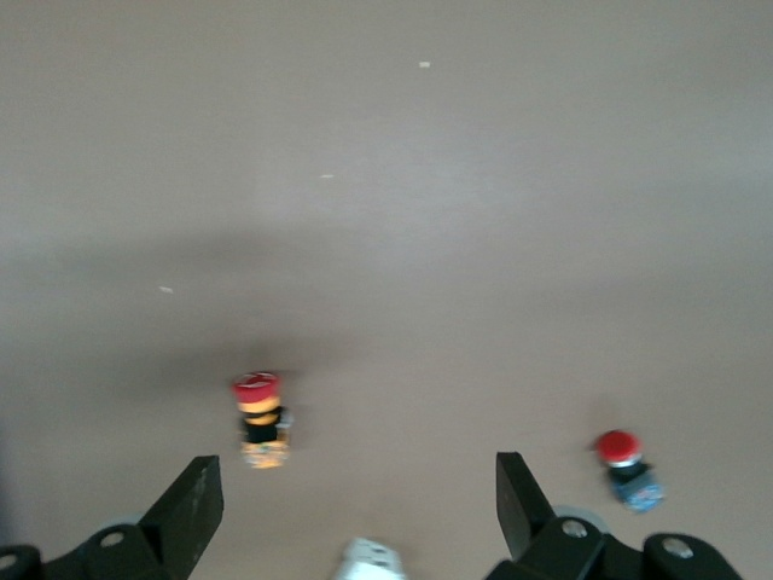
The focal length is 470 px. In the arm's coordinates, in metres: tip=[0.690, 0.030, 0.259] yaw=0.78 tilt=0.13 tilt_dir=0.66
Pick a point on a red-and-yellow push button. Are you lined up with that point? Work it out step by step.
Red-and-yellow push button: pixel (260, 418)
Spot straight below the gripper: (337, 321)
Gap right in the image ~ -0.070 m
Gap up in the image ~ -0.077 m
Image right, in the arm's axes = (cos(yaw), sin(yaw)) = (cos(0.78), sin(0.78)) = (0.711, 0.703)
Image up, in the arm's axes = (-sin(yaw), cos(yaw)) = (-0.703, 0.711)
Move = gap right * image right + gap up * image up = -0.070 * (0.711, 0.703) + (-0.077) * (-0.703, 0.711) = (0.004, -0.104) m
New position = tip + move = (0.690, 0.030) + (0.004, -0.104) = (0.694, -0.074) m
Distance to move = sqrt(0.004**2 + (-0.104)**2) = 0.104 m
Lined up (within 0.02 m)? 0.104 >= 0.02, so no
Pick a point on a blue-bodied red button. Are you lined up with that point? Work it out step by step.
Blue-bodied red button: pixel (628, 467)
Spot straight below the gripper: (337, 321)
Gap right in the image ~ 0.279 m
Gap up in the image ~ -0.154 m
Image right, in the arm's axes = (cos(yaw), sin(yaw)) = (cos(0.78), sin(0.78)) = (0.711, 0.703)
Image up, in the arm's axes = (-sin(yaw), cos(yaw)) = (-0.703, 0.711)
Move = gap right * image right + gap up * image up = 0.279 * (0.711, 0.703) + (-0.154) * (-0.703, 0.711) = (0.307, 0.087) m
New position = tip + move = (0.690, 0.030) + (0.307, 0.087) = (0.997, 0.117) m
Distance to move = sqrt(0.307**2 + 0.087**2) = 0.319 m
Lined up (within 0.02 m)? 0.319 >= 0.02, so no
